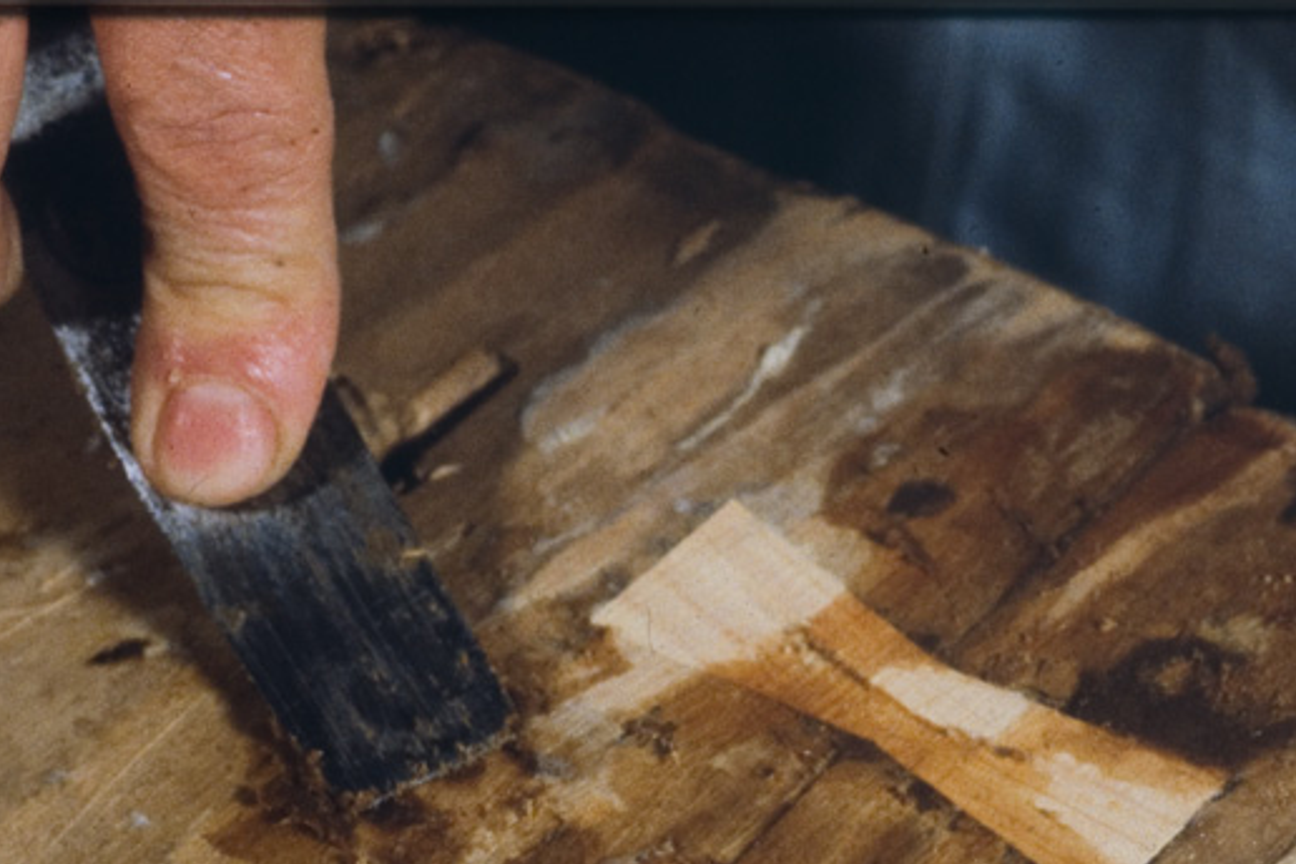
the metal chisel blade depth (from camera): 23 centimeters
